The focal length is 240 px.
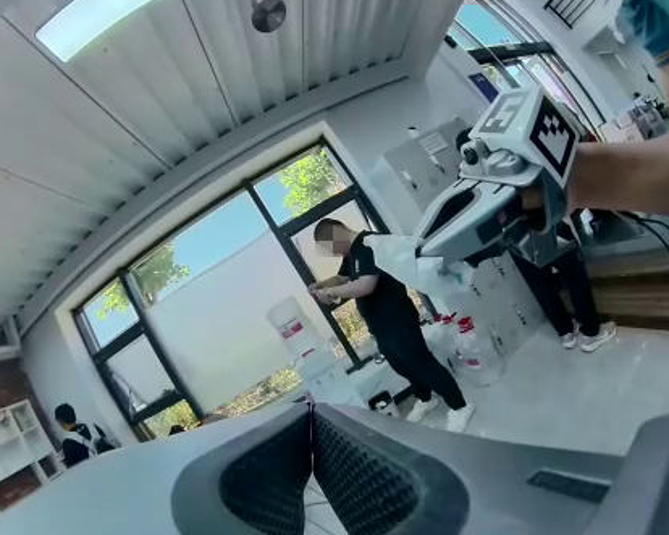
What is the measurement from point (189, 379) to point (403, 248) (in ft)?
9.708

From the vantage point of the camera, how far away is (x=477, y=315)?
6.211ft

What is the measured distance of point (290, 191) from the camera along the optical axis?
105.50 inches

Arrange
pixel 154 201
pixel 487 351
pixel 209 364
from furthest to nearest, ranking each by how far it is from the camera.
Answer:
pixel 209 364
pixel 154 201
pixel 487 351

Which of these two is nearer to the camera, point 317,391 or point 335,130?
point 317,391

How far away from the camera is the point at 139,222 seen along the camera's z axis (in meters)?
2.079

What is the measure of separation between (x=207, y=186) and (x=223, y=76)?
3.413ft

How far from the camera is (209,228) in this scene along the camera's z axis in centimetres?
251.6

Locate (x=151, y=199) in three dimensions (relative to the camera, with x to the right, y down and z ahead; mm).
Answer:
(-1810, -715, 2026)

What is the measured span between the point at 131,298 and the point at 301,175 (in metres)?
2.443

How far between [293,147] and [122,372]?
3.436m

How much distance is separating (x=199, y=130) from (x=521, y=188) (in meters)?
2.543

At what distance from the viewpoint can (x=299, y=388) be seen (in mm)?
2452

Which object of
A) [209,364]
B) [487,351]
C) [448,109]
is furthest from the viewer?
[448,109]

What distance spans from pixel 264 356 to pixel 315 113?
2.684 m

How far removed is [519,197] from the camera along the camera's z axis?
0.652 feet

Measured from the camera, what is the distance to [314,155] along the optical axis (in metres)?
2.757

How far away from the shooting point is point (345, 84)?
7.923 ft

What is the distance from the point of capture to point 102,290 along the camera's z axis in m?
2.256

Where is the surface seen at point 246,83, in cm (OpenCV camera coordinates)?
(-72.8, -163.1, 179.3)

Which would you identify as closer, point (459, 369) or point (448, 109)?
point (459, 369)

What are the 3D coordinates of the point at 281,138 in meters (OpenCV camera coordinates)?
(-0.519, -1.344, 2.344)

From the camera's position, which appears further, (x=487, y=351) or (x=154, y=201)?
(x=154, y=201)
